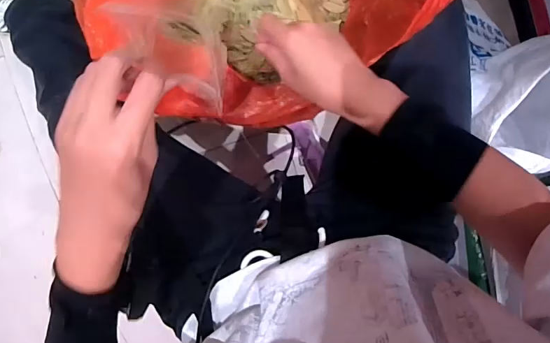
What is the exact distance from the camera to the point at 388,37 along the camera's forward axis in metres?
0.513

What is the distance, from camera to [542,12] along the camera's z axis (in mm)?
874

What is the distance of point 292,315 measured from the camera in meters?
0.403

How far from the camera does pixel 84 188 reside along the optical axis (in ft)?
0.882

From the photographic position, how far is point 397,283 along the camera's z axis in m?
0.328

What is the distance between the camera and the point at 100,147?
0.828ft

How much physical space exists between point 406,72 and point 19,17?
74.5 centimetres

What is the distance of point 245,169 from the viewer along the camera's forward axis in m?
1.042

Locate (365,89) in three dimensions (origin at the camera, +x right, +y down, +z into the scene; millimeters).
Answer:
(88, -78, 404)

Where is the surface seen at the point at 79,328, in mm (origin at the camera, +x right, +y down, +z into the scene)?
(-159, 134, 316)

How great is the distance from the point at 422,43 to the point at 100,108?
1.302ft

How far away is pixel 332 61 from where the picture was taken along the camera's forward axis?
0.422 m

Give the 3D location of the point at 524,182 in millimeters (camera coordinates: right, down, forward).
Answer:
(231, 11, 349)

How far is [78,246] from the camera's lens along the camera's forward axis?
29.4 centimetres
